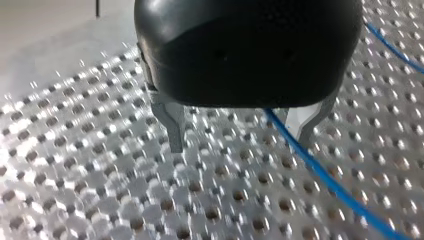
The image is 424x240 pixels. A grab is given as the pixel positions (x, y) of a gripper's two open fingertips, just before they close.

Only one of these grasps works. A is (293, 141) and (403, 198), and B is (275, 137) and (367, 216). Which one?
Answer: B

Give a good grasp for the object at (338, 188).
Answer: [[268, 144], [375, 204]]

